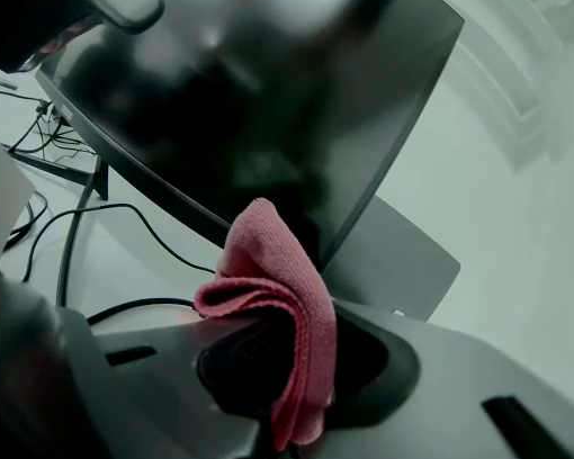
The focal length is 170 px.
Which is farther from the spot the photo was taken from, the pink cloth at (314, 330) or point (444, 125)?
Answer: It's point (444, 125).
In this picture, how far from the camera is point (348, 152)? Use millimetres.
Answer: 101 millimetres, roughly.
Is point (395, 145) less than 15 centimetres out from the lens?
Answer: Yes.
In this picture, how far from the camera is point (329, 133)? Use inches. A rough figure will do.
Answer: Close to 4 inches.
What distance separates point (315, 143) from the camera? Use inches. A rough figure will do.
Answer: Maybe 4 inches.
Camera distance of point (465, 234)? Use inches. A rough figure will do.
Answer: About 15 inches from the camera.
